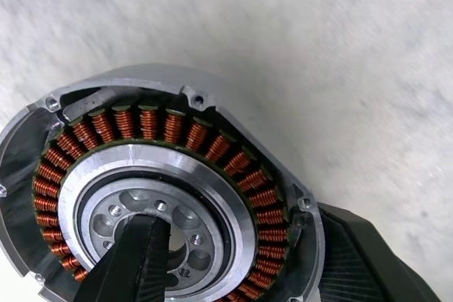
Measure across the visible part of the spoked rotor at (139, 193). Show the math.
Physical size ≈ 7.2 cm
Endpoints: (43, 153), (285, 255)
Apparent size = √((285 - 43)² + (255 - 153)²) = 263 px
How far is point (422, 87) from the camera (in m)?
0.079
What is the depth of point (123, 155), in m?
0.079
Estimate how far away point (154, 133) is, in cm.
7.5
